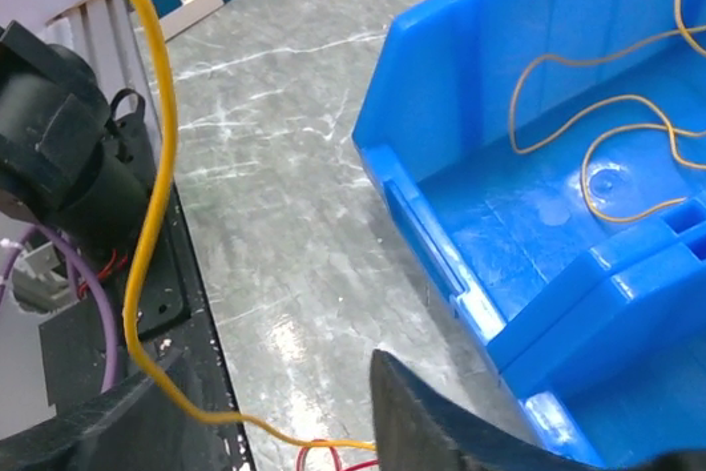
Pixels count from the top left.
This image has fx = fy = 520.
Can you tell how far the blue bin at [587, 312] is from the camera? (in metres)
Answer: 0.174 m.
Would the gripper have to move left or right to meet the blue bin at [587, 312]?
Answer: That's right.
